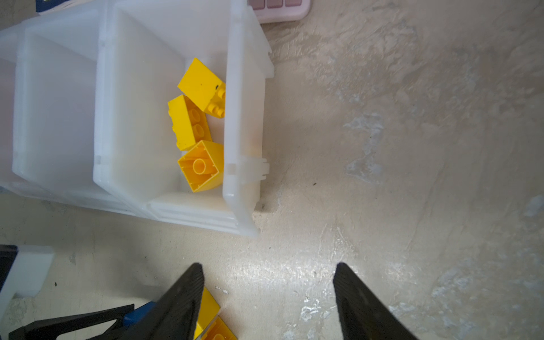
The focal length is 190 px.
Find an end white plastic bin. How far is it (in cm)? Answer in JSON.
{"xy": [153, 34], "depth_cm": 17.9}
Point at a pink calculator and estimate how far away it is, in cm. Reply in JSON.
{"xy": [286, 13], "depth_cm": 17.6}
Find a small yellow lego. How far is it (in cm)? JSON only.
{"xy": [201, 85], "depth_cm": 17.8}
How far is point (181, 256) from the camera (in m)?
0.227
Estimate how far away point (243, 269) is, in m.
0.204
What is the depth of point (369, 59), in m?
0.169
